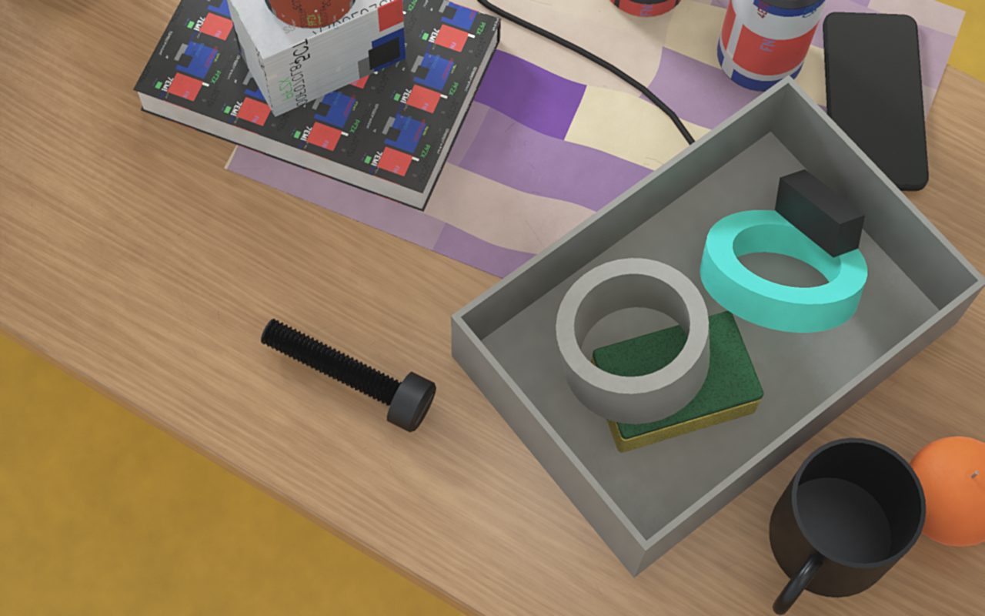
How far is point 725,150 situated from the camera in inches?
47.11

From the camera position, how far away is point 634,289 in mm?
1122

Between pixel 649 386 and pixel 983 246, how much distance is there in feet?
1.013

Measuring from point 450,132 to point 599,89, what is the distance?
12.3 cm

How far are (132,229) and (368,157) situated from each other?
0.586 feet

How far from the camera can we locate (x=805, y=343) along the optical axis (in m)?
1.171

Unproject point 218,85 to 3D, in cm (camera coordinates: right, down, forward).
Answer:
(-20.0, -16.2, 120.9)

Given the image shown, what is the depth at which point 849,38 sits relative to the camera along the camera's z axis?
1.261 m

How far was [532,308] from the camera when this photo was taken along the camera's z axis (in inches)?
46.37

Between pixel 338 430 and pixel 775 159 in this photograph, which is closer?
pixel 338 430

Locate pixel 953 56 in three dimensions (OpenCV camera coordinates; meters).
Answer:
(0.566, -0.308, 2.036)

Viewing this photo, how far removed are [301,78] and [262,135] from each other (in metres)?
0.054

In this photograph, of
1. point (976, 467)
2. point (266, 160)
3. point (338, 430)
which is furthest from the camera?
point (266, 160)

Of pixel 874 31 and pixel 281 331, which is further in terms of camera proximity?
pixel 874 31

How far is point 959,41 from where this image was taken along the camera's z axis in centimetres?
204.5

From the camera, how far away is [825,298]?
110.6 cm

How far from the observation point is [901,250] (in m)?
1.177
